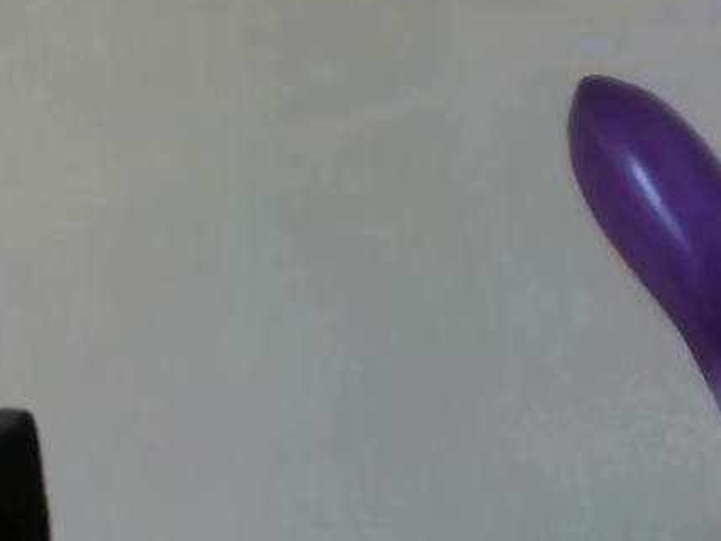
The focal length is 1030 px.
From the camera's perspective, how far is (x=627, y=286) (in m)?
0.393

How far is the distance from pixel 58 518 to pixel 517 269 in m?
0.193

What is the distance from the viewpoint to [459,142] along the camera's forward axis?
407 millimetres

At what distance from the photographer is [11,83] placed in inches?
16.56

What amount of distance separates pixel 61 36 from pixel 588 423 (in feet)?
0.854

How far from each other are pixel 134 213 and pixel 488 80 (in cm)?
15.1

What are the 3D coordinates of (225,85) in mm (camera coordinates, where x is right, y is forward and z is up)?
(-55, 416, 75)

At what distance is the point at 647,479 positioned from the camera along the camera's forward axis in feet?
1.243

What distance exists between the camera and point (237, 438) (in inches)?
15.30

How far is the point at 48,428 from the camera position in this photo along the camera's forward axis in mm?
393

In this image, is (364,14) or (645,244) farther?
(364,14)

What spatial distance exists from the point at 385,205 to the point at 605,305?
0.093 metres

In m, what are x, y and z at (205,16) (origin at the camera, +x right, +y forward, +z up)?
(-0.064, 0.423, 0.105)

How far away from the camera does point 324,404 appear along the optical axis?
0.389 metres

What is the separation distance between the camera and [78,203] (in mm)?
410

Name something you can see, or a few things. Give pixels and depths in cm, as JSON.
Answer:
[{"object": "eggplant", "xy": [691, 259], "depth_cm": 35.0}]

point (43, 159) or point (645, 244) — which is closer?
point (645, 244)
